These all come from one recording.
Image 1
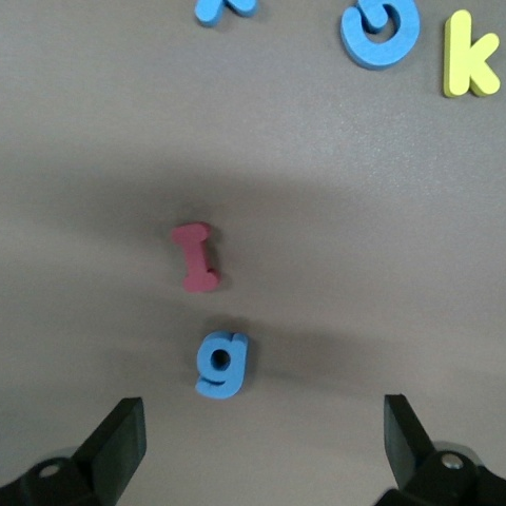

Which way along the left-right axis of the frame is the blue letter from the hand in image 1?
Right.
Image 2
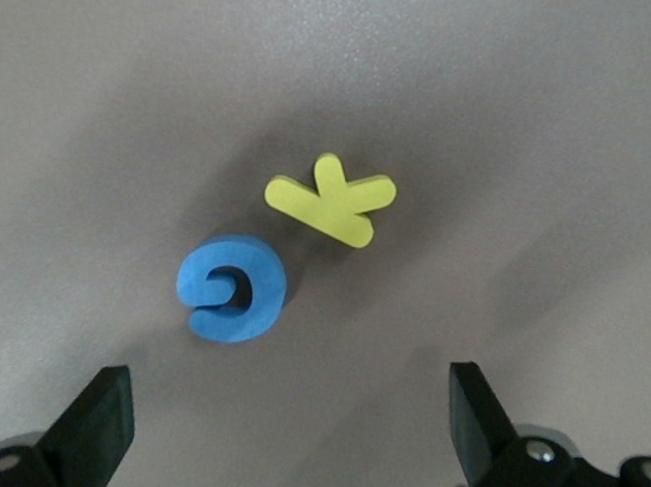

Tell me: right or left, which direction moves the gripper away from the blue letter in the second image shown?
Right.
